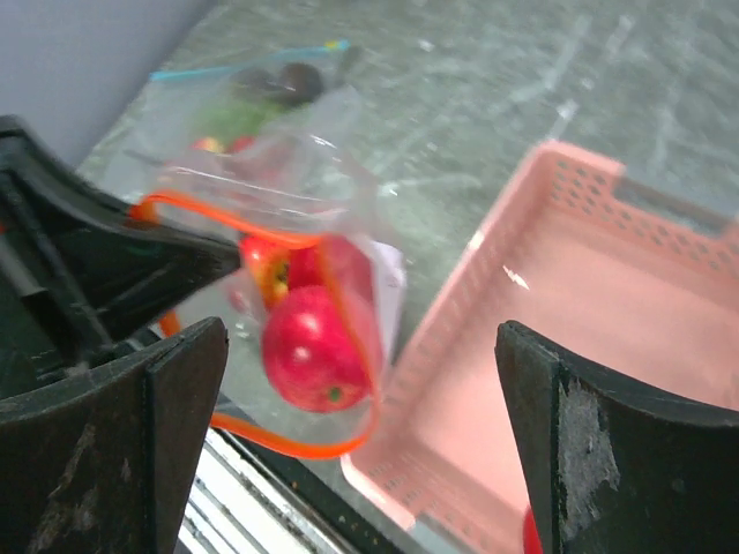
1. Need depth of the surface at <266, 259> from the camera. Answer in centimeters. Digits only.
36.3
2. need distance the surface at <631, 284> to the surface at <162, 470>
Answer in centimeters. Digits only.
38.5
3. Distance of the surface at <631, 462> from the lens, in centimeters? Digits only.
7.0
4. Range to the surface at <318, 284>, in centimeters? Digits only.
28.2
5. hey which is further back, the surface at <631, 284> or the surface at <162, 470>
surface at <631, 284>
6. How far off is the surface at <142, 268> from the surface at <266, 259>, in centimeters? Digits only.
15.1
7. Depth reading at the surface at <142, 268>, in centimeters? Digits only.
21.4
